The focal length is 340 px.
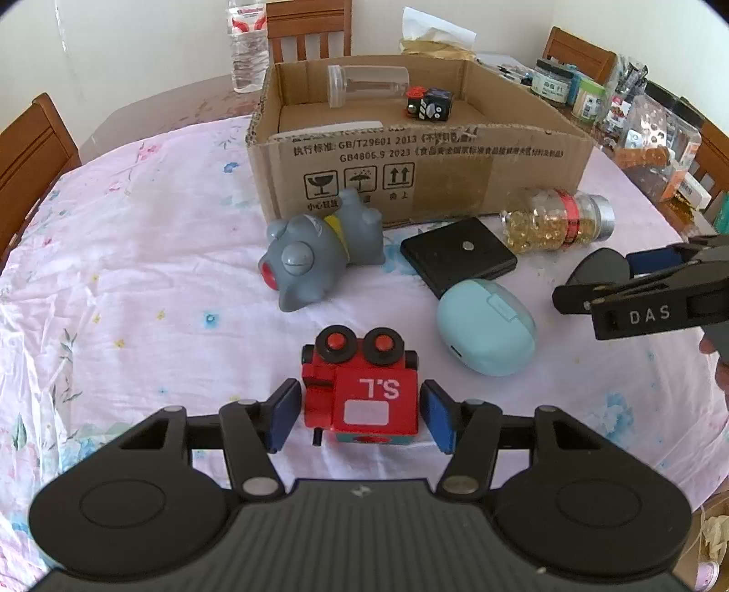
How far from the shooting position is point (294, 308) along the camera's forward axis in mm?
182

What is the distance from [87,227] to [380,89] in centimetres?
34.0

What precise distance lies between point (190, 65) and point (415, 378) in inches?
53.78

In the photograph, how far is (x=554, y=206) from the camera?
0.195 m

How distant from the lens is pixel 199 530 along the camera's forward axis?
44 mm

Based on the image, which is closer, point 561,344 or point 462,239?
point 561,344

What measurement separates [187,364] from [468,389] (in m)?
0.153

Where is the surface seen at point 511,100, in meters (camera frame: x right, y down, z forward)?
(0.159, -0.218, 0.286)

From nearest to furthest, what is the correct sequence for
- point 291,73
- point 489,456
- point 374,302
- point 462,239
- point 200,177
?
1. point 489,456
2. point 374,302
3. point 462,239
4. point 200,177
5. point 291,73

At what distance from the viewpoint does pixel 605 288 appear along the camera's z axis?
14.6 centimetres

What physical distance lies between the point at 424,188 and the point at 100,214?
30.0 cm

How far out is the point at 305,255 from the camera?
0.562ft

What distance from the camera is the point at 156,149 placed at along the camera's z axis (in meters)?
0.322

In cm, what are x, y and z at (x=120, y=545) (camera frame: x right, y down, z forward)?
(-4.0, 4.0, 3.5)

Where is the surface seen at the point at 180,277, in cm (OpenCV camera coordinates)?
(-12.2, -1.9, 20.6)

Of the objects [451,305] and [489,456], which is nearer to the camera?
[489,456]

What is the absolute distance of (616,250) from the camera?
0.234 metres

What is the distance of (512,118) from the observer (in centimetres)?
29.5

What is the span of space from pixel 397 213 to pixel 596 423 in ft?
0.606

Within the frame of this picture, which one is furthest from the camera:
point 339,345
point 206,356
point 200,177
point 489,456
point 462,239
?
point 200,177

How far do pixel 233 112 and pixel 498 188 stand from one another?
36.8 centimetres

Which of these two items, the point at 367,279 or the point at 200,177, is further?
the point at 200,177

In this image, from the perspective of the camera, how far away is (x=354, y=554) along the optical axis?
1.64 inches
